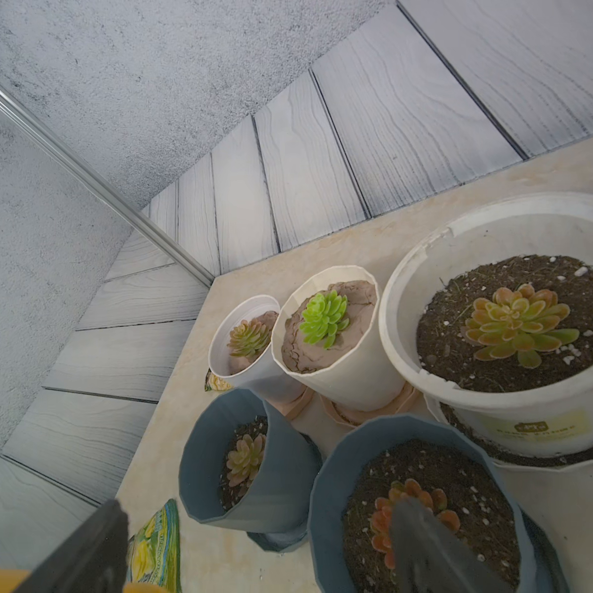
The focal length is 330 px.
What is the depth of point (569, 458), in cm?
25.9
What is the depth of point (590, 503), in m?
0.245
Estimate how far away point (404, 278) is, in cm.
29.1
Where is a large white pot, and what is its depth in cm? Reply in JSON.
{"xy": [587, 227], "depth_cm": 22.9}
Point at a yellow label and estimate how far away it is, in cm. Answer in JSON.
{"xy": [567, 425], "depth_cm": 22.2}
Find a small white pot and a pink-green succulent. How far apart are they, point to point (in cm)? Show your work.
Small white pot: at (360, 381), depth ≈ 32.9 cm
Pink-green succulent: at (511, 324), depth ≈ 23.6 cm
Gap in the image plane ≈ 9.8 cm
Depth gap = 32.9 − 23.6 = 9.3 cm
Straight-line distance = √(gap in the image plane² + depth gap²) = √(9.8² + 9.3²) = 13.5 cm
